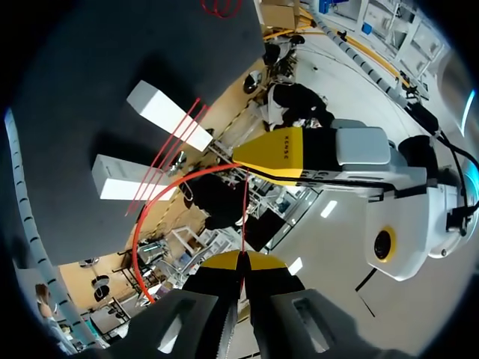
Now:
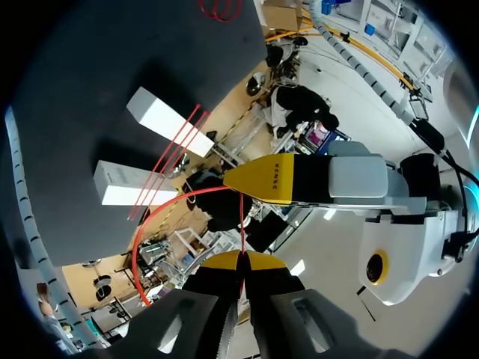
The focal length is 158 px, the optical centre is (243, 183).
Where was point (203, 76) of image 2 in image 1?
[203, 71]
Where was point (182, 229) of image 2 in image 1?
[179, 228]
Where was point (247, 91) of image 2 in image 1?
[244, 89]
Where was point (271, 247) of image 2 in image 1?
[268, 246]
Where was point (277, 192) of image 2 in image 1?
[288, 162]
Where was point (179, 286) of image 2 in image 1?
[178, 286]
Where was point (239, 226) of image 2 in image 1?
[237, 223]
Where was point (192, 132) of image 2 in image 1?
[192, 126]
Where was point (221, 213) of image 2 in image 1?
[220, 209]
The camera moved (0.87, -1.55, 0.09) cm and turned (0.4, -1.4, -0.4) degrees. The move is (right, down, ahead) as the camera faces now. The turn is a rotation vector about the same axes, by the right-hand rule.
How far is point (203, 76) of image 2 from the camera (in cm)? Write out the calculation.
Match in image 1: (203, 71)
Lens distortion: too large to triangulate
Depth ≈ 38.9 cm
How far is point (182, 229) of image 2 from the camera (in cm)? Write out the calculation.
Match in image 1: (179, 228)
Lens distortion: too large to triangulate
Depth ≈ 311.1 cm
